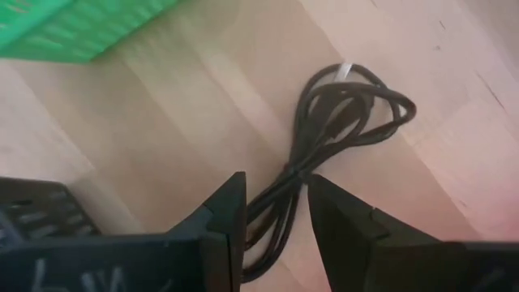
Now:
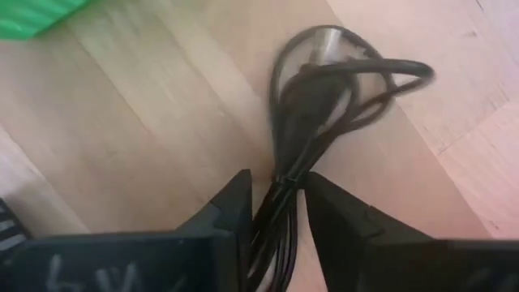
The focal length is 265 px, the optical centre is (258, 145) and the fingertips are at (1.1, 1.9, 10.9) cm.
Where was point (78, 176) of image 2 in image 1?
[123, 169]
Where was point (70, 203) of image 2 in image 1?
[117, 191]
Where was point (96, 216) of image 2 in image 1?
[138, 202]
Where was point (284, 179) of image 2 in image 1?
[292, 170]
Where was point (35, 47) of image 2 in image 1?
[91, 68]
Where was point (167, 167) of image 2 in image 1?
[197, 165]
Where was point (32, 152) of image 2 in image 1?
[87, 150]
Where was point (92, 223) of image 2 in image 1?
[135, 208]
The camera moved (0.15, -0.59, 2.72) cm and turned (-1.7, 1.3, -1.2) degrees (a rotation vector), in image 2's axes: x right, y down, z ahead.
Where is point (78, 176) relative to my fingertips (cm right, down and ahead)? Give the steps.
Match in image 1: (123, 169)
Lens distortion: small
Without the rotation = (123, 169) rotated by (1.7, -1.3, 1.2) degrees = (115, 158)
Shift in x = 115 - 78 = 37 px
Pixels from centre = 115 - 258 = -143 px
Depth = (focal length * move right - pixels from centre * move ahead) / shift = (265 * 0.15 - (-143) * 2.72) / 37 = (39.75 - (-388.96)) / 37 = 428.71 / 37 = 11.6 cm
Right of the camera = (x - centre x) * depth / focal length = (78 - 258) * 11.6 / 265 = -7.9 cm
Down from the camera = (y - centre y) * depth / focal length = (176 - 145) * 11.6 / 265 = 1.4 cm
Offset = (right, down, depth) - fingertips = (-7.9, 1.4, 11.6) - (1.1, 1.9, 10.9) = (-9.0, -0.5, 0.7) cm
Between the fingers? no
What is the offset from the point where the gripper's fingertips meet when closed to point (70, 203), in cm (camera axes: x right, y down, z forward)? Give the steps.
Match in image 1: (117, 191)
Lens distortion: small
Without the rotation = (117, 191) rotated by (1.7, -1.3, 1.2) degrees = (109, 180)
Shift in x = 109 - 70 = 39 px
Pixels from centre = 109 - 258 = -149 px
Depth = (focal length * move right - pixels from centre * move ahead) / shift = (265 * 0.15 - (-149) * 2.72) / 39 = (39.75 - (-405.28)) / 39 = 445.03 / 39 = 11.4 cm
Right of the camera = (x - centre x) * depth / focal length = (70 - 258) * 11.4 / 265 = -8.1 cm
Down from the camera = (y - centre y) * depth / focal length = (203 - 145) * 11.4 / 265 = 2.5 cm
Offset = (right, down, depth) - fingertips = (-8.1, 2.5, 11.4) - (1.1, 1.9, 10.9) = (-9.2, 0.6, 0.5) cm
Between the fingers? no
